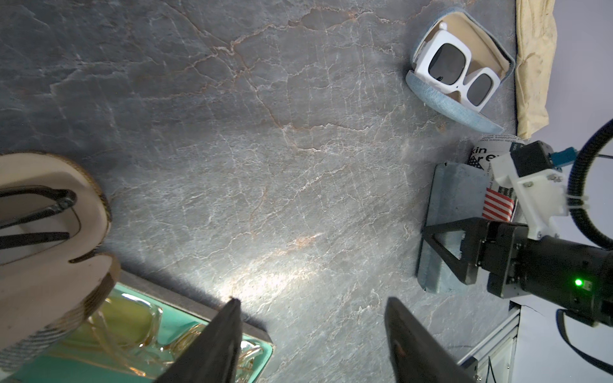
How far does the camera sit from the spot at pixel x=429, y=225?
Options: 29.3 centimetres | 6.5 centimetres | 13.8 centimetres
29.3 centimetres
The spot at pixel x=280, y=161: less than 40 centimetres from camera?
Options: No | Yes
Yes
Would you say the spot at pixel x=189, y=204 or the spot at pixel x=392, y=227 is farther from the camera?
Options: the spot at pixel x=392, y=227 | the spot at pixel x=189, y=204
the spot at pixel x=392, y=227
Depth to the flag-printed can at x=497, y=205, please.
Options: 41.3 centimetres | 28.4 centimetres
28.4 centimetres
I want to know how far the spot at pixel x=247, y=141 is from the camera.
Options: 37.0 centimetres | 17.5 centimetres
17.5 centimetres
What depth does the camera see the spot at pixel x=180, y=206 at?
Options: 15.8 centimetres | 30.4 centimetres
15.8 centimetres
